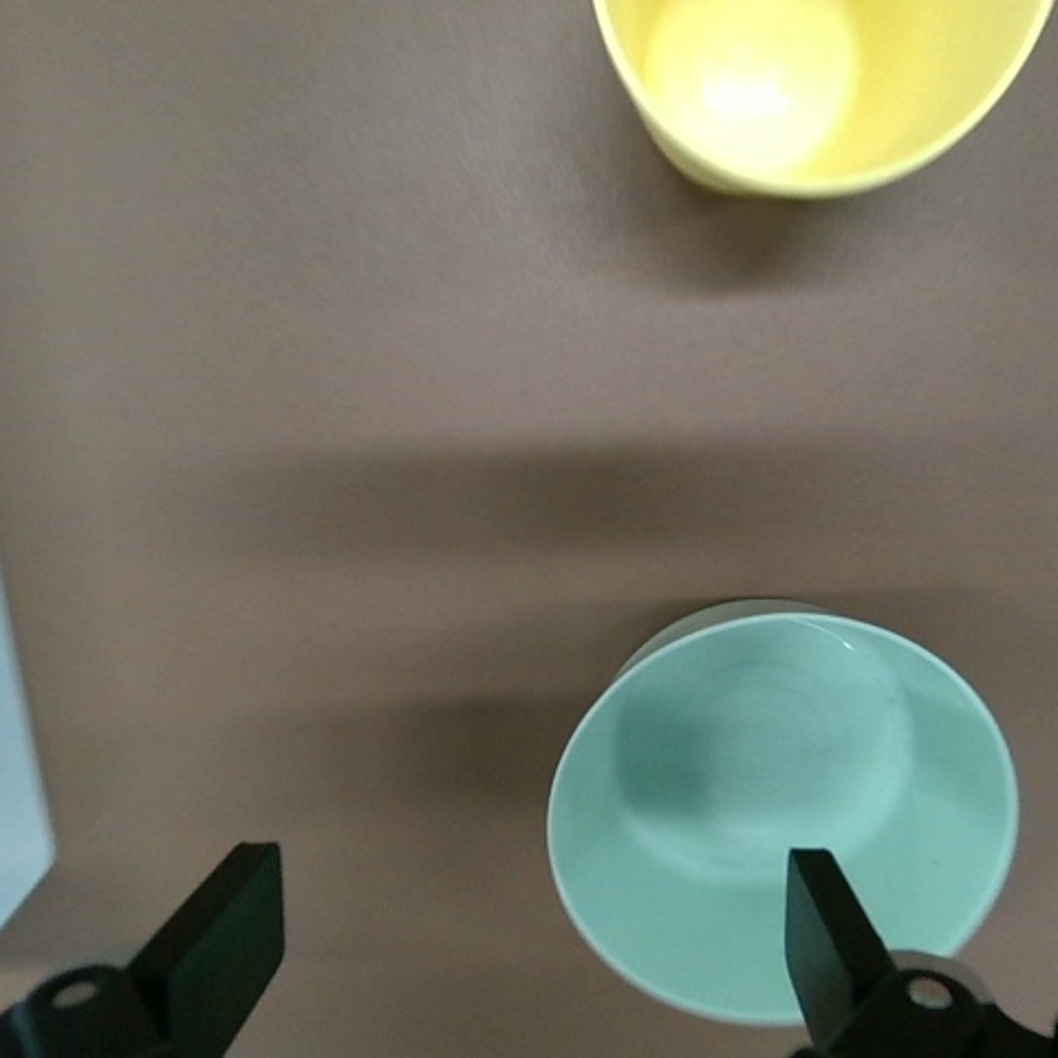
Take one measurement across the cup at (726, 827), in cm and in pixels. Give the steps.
Physical size ~ 12.4 cm
Endpoints: (562, 901), (986, 710)
Size in the image = sqrt((986 - 562)**2 + (901 - 710)**2) = 465 px
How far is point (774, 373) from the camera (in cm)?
23.1
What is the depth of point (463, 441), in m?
0.24
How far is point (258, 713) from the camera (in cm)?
26.2
